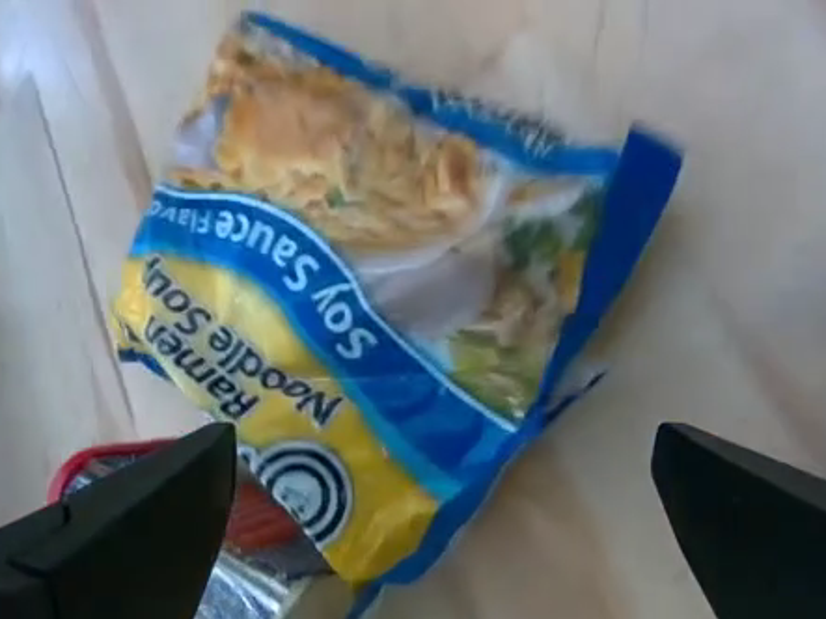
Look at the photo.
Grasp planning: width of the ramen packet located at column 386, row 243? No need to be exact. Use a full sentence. The ramen packet located at column 386, row 243 has a width of 120 millimetres.
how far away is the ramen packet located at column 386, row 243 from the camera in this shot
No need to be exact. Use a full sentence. Looking through the camera, the ramen packet located at column 386, row 243 is about 135 millimetres away.
